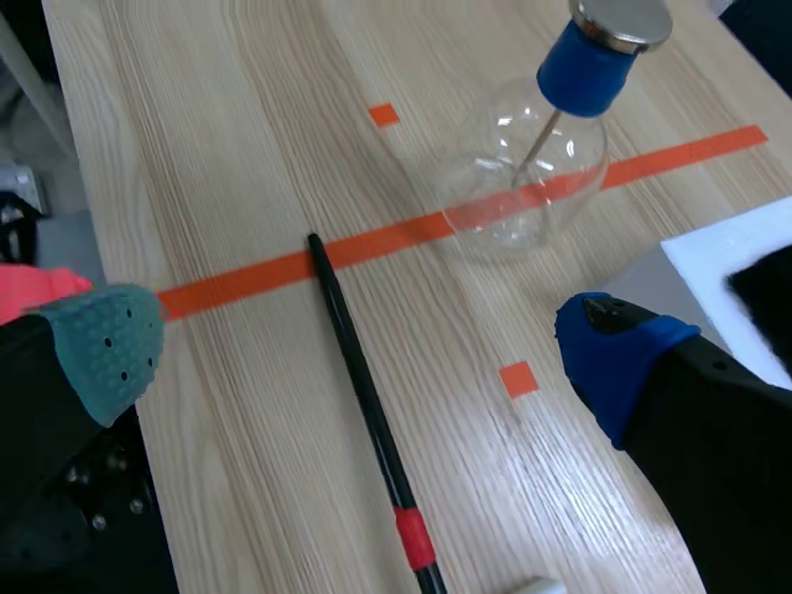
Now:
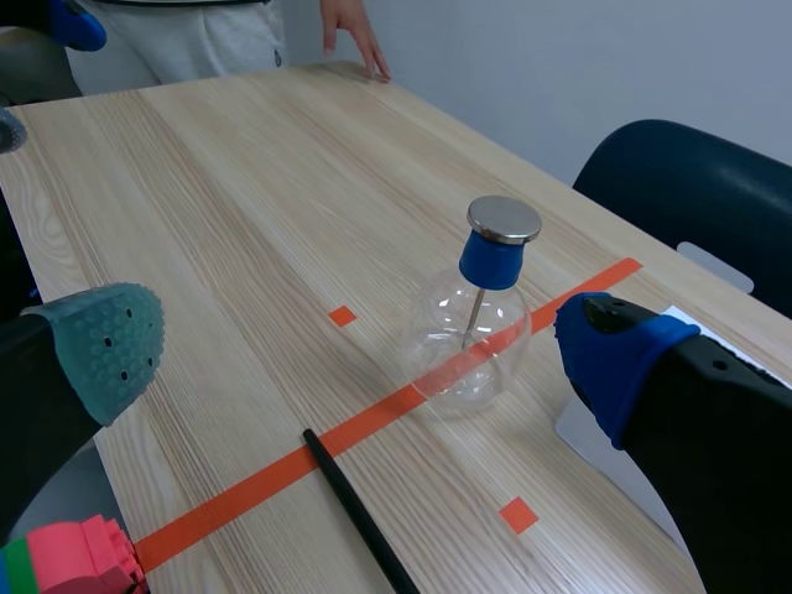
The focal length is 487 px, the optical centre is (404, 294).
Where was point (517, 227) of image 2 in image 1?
[637, 23]
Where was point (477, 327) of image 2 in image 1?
[537, 160]
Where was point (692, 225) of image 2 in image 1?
out of view
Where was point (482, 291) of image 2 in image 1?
[557, 114]
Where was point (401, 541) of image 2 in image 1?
[386, 372]
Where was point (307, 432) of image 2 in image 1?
[313, 236]
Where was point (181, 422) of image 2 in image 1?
[179, 193]
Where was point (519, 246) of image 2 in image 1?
[627, 58]
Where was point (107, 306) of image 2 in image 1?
on the gripper
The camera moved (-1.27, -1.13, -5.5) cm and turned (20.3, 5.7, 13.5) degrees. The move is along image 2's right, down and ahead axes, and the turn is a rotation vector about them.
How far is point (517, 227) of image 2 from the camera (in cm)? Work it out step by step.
Match in image 1: (637, 23)
Lens distortion: small
With the camera's turn undone = (637, 23) rotated by (-20.3, -5.7, -13.5) degrees = (516, 190)
Disparity in y = 190 - 227 = -37 px
Pixels from centre = 190 - 294 = -104 px
Depth = (focal length * move down - pixels from centre * move ahead) / disparity = (487 * (-1.13) - (-104) * (-5.5)) / (-37) = (-550.31 - 572) / (-37) = -1122.31 / (-37) = 30.3 cm
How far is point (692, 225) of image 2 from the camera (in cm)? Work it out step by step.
Match in image 1: out of view, so can't triangulate
Estimated depth ≈ 66.3 cm
